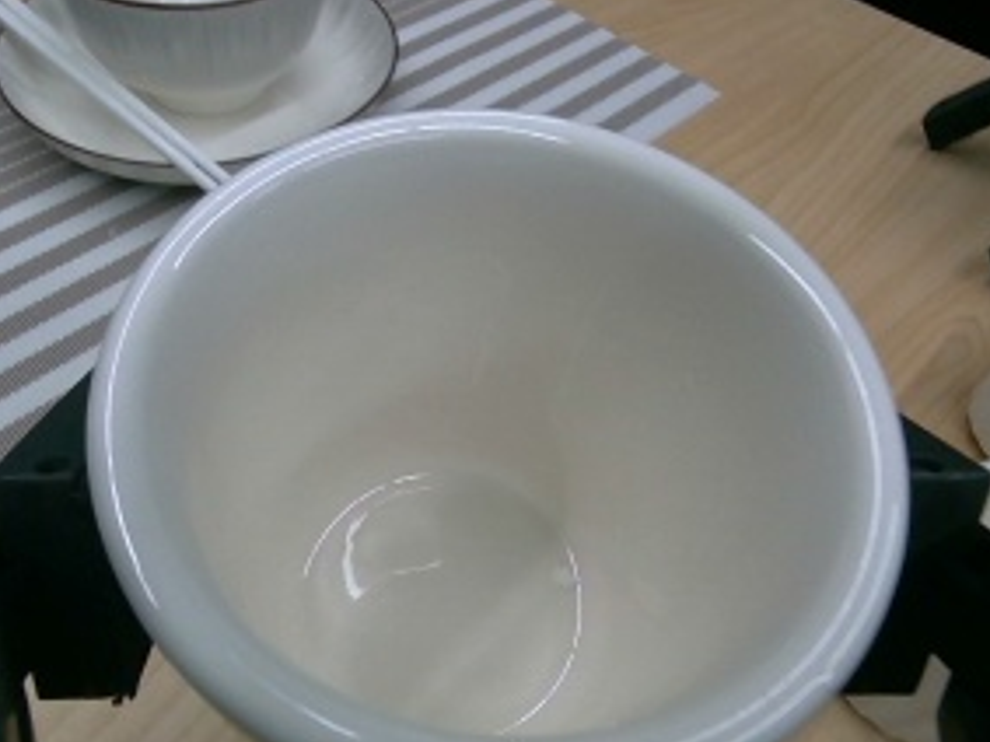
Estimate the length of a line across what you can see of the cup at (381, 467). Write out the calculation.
Real span ≈ 7.9 cm
Opposite edges: (89, 467), (907, 467)
Apparent span = 907 - 89 = 818 px
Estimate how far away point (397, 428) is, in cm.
12.1
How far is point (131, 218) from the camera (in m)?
0.324
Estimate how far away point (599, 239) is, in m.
0.098
